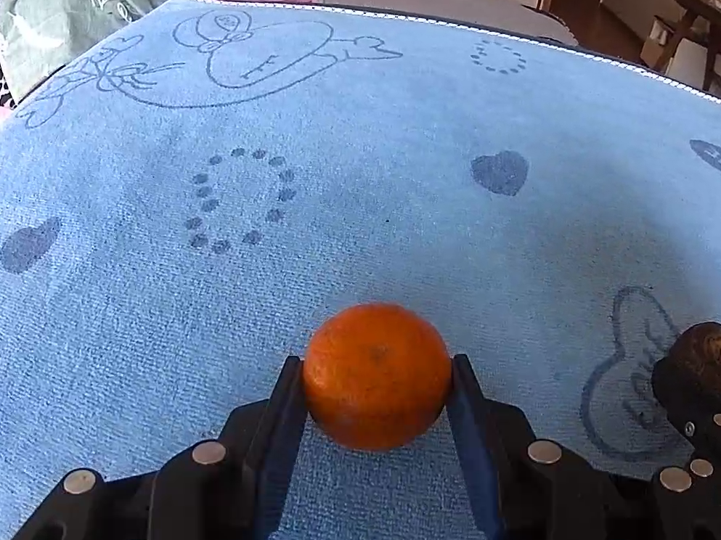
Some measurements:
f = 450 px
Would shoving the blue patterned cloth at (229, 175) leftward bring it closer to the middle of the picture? no
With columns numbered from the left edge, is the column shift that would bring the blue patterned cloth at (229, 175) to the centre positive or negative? positive
